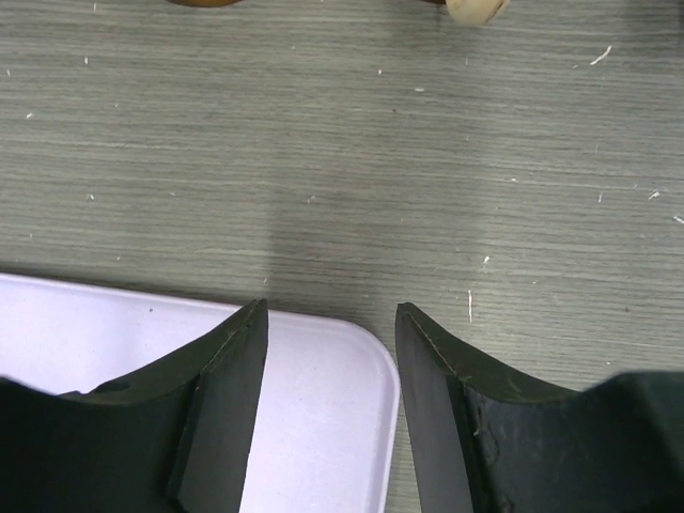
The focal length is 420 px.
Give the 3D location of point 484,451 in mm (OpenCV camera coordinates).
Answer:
(22, 28, 61)

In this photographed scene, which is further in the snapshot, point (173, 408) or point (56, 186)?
point (56, 186)

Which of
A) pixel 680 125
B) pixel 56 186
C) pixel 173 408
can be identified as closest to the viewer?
pixel 173 408

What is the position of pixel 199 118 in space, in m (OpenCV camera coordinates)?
(-0.070, -0.074, 0.215)

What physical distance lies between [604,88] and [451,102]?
74mm

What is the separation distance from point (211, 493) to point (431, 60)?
8.01 inches

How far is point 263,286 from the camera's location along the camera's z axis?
0.716ft

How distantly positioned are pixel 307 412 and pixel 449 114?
0.167 m

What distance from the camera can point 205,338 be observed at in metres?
0.107

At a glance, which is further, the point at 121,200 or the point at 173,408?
the point at 121,200

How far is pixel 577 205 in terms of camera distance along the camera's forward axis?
20.6 cm

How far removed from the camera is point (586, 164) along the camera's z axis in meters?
0.205

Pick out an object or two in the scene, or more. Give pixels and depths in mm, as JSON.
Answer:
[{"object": "grey wood-grain table", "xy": [449, 160], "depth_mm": 209}]

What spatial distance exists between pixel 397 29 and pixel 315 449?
0.218 m

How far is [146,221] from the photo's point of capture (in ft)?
0.721

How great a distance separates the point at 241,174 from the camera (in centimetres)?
21.5

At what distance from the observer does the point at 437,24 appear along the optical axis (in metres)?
0.205

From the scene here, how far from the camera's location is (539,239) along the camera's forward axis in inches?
8.20
